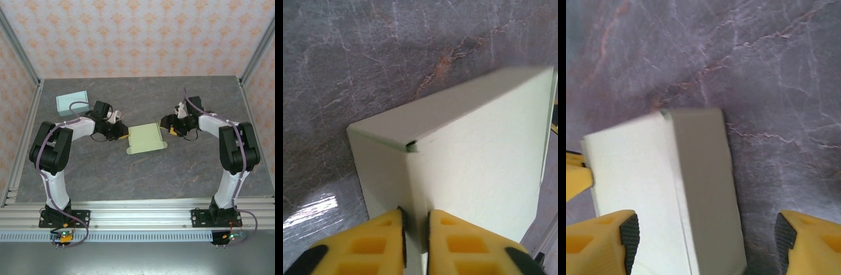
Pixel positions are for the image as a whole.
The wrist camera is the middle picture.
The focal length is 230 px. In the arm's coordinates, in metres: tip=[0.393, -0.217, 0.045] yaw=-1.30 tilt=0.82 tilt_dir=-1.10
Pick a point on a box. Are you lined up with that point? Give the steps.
Box: pixel (478, 165)
Going straight down, the gripper lands at: (388, 204)
Gap right in the picture ~ 0.037 m
Gap up in the picture ~ 0.016 m
Picture right, in the arm's axes = (cos(yaw), sin(yaw)) = (cos(-1.30), sin(-1.30)) = (0.267, -0.964)
Picture up, in the arm's axes = (-sin(yaw), cos(yaw)) = (0.964, 0.267)
Move = gap right * picture right + gap up * picture up = 0.037 * (0.267, -0.964) + 0.016 * (0.964, 0.267) = (0.025, -0.031) m
Target = tip + move = (0.393, -0.217) + (0.025, -0.031) = (0.418, -0.248) m
Length of the move = sqrt(0.025**2 + (-0.031)**2) = 0.040 m
Lined up (within 0.02 m)? 0.040 >= 0.02, so no
